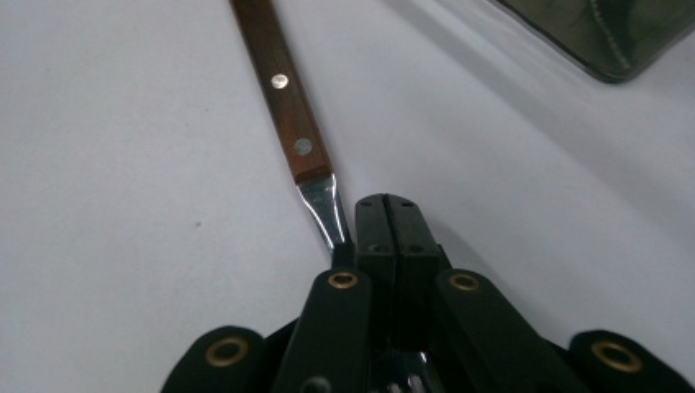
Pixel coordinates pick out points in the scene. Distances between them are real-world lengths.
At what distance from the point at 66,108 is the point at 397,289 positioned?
144 mm

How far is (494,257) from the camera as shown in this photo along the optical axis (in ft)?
0.363

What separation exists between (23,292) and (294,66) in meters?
0.118

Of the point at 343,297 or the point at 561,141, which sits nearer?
the point at 343,297

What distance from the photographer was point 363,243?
0.077 meters

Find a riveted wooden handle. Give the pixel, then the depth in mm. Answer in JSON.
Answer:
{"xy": [282, 90], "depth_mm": 126}

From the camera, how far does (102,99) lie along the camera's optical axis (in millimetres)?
137

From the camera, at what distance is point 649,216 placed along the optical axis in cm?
11.1

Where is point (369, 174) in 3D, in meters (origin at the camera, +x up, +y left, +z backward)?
(0.008, -0.008, -0.122)

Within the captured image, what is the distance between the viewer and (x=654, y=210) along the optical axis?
4.38 inches

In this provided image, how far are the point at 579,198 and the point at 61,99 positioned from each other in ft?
0.630

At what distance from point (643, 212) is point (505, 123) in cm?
5.0

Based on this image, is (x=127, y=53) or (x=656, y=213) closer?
(x=656, y=213)

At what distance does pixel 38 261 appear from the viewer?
0.391ft

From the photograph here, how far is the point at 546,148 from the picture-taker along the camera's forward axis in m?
0.120

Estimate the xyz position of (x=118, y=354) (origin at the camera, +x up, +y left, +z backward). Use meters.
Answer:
(-0.049, 0.070, -0.109)

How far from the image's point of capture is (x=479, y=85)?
0.425 feet

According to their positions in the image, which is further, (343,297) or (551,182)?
(551,182)
